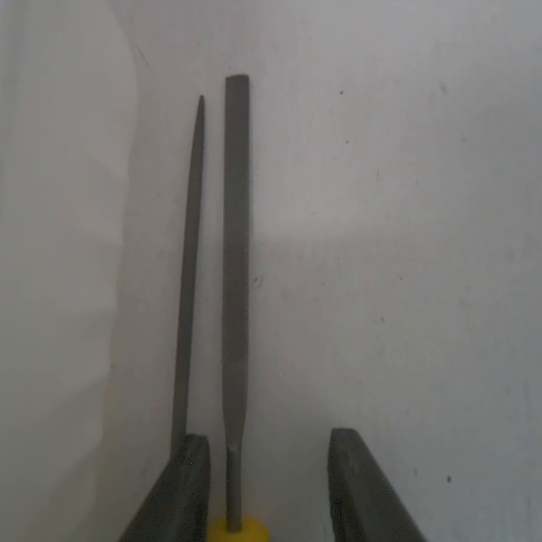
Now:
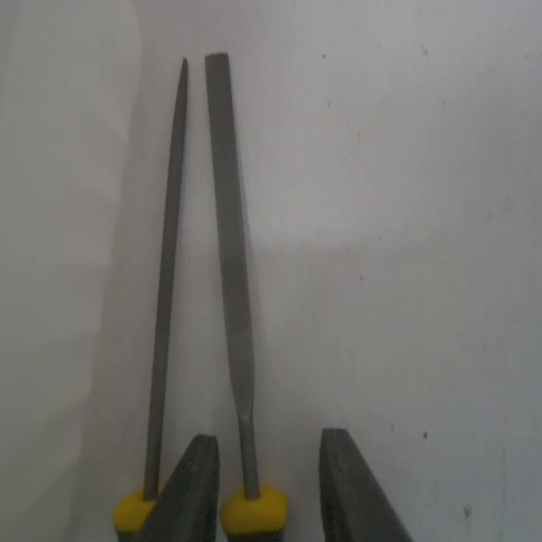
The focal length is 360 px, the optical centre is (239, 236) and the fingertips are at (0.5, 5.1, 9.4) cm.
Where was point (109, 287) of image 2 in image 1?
[121, 323]
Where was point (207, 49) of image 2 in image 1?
[226, 72]
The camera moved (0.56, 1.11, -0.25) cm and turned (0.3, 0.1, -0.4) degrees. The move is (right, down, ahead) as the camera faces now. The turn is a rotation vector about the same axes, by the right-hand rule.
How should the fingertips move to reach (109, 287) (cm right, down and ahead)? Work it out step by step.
In image 1: (121, 323)
Lens distortion: small
With the camera's turn undone = (121, 323) rotated by (-0.3, -0.1, 0.4) degrees = (120, 324)
Parallax in y = 324 - 287 = 37 px
Pixels from centre = 324 - 236 = 88 px
Depth = (focal length * move down - pixels from centre * move ahead) / parallax = (360 * 1.11 - 88 * (-0.25)) / 37 = (399.6 - (-22)) / 37 = 421.6 / 37 = 11.4 cm
Right of the camera = (x - centre x) * depth / focal length = (109 - 239) * 11.4 / 360 = -4.1 cm
Down from the camera = (y - centre y) * depth / focal length = (287 - 236) * 11.4 / 360 = 1.6 cm
Offset = (right, down, depth) - fingertips = (-4.1, 1.6, 11.4) - (0.5, 5.1, 9.4) = (-4.6, -3.5, 2.0) cm
Between the fingers? no
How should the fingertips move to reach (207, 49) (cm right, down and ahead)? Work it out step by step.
In image 1: (226, 72)
Lens distortion: small, but non-square pixels can throw off triangulation
Depth ~ 11.3 cm
Right of the camera ~ -1.0 cm
Down from the camera ~ -5.5 cm
Offset = (right, down, depth) - fingertips = (-1.0, -5.5, 11.3) - (0.5, 5.1, 9.4) = (-1.5, -10.6, 1.9) cm
Between the fingers? no
